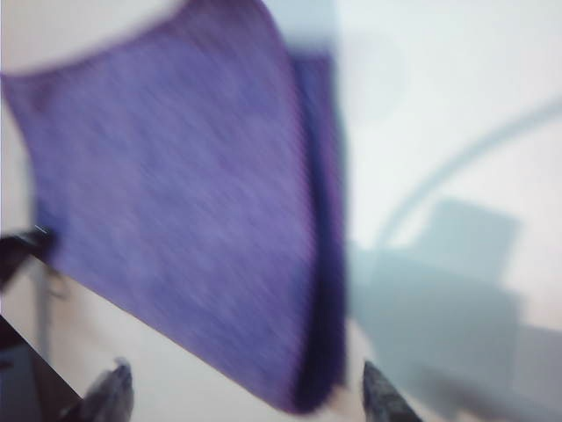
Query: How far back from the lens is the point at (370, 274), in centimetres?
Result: 13.4 cm
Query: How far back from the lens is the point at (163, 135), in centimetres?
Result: 20.5 cm
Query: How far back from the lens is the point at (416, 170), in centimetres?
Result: 11.8 cm
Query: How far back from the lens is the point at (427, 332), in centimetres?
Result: 12.3 cm
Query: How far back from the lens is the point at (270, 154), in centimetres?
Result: 15.5 cm
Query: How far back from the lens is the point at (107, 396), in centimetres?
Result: 8.4 cm
